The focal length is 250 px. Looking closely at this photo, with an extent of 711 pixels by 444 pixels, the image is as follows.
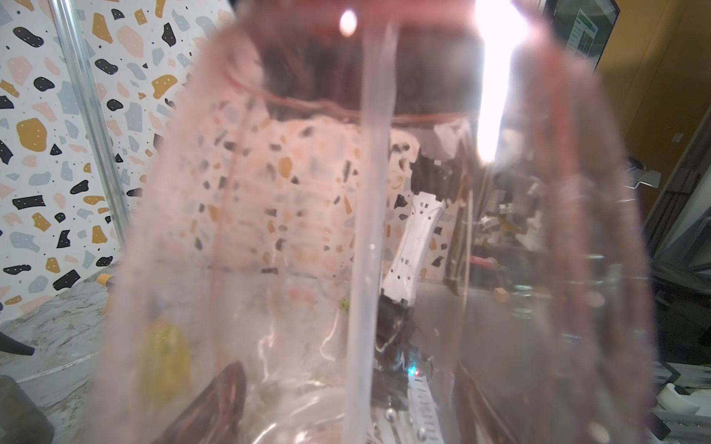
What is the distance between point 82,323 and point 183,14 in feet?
2.18

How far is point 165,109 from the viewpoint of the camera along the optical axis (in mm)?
636

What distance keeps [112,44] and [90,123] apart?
190 mm

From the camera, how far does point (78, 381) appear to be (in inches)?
16.12

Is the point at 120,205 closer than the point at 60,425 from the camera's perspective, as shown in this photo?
No

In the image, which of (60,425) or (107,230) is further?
(107,230)

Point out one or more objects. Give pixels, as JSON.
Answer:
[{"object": "tube", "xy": [370, 231]}]

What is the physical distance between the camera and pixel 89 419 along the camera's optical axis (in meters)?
0.37

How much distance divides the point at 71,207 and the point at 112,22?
0.42m

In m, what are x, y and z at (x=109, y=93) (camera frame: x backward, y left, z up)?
(-0.620, 0.607, 0.326)

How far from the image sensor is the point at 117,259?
74.6 cm

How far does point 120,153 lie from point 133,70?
0.687 ft

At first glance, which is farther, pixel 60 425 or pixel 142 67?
pixel 142 67

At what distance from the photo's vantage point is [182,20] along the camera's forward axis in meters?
0.56

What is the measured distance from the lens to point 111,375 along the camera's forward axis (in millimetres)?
343

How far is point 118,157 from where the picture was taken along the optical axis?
26.88 inches

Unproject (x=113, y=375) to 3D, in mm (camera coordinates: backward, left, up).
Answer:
(-340, 328, -184)

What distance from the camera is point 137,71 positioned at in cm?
60.2
